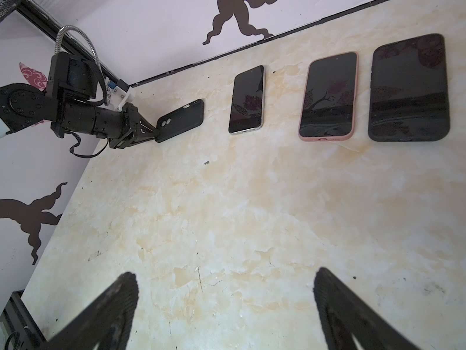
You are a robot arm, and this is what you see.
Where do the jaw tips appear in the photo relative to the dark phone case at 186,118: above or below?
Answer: Below
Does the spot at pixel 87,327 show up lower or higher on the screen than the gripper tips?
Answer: Lower
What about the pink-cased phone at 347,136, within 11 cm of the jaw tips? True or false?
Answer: False
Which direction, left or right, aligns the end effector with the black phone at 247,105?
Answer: right
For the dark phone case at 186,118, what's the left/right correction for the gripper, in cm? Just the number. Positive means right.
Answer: -8.7
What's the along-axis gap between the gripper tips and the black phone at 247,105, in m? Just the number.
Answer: 0.340
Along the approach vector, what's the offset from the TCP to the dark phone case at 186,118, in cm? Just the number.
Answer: 42.5
